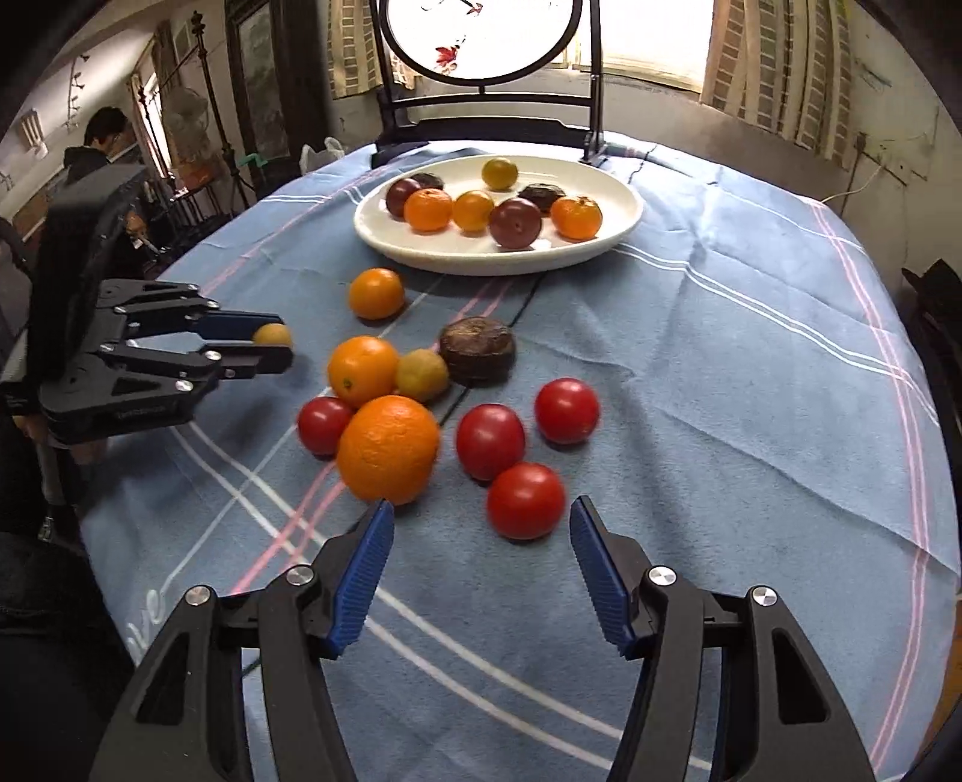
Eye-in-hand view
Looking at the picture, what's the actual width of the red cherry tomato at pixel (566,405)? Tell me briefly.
About 2.9 cm across.
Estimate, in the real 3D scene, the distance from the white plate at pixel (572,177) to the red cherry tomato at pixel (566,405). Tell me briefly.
Somewhere around 30.8 cm.
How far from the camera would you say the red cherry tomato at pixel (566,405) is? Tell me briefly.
That's 15.5 cm.
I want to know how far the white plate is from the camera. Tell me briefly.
The white plate sits about 33.1 cm away.
